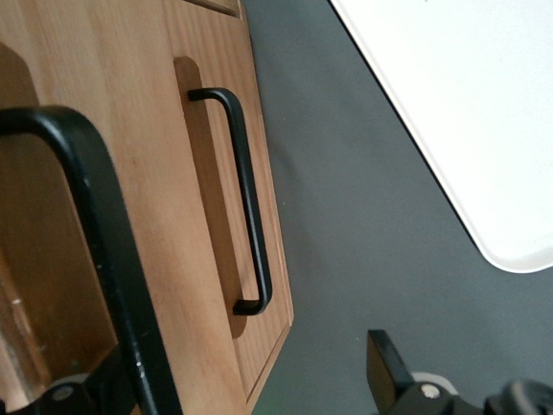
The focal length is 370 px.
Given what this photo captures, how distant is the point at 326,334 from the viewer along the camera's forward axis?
43.0cm

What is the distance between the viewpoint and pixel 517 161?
30.7 cm

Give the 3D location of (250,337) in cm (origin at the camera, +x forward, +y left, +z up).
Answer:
(31.7, 2.2, -11.2)

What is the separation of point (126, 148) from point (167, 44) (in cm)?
6.4

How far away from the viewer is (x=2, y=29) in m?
0.113

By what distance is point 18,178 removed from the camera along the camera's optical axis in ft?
0.392

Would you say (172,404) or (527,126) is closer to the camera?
(172,404)

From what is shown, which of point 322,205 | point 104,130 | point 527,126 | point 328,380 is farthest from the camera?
point 328,380

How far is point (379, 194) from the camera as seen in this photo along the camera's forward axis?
1.169 feet

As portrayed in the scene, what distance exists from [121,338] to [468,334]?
0.372 metres

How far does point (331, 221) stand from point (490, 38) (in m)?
0.208

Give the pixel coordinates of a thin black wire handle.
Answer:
[101, 248]

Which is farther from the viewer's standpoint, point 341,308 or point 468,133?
point 341,308

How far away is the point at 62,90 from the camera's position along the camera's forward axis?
129 mm

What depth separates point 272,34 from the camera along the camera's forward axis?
0.341 m

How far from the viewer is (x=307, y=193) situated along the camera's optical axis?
0.381 m

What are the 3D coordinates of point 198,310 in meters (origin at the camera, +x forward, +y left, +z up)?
(0.188, 0.040, -0.052)

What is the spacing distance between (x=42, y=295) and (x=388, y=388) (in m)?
0.116
